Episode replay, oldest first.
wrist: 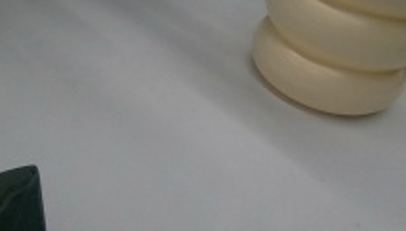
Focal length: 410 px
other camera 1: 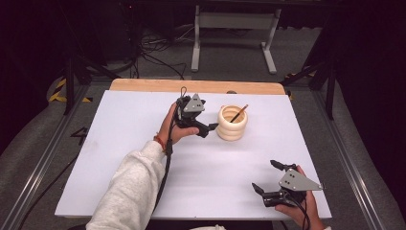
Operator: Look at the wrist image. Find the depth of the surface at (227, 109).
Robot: 24.0 cm
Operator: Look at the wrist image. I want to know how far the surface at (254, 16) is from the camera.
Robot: 35.3 cm
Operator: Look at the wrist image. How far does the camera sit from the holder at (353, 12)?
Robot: 22.0 cm
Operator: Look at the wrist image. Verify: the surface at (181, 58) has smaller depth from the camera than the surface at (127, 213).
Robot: No
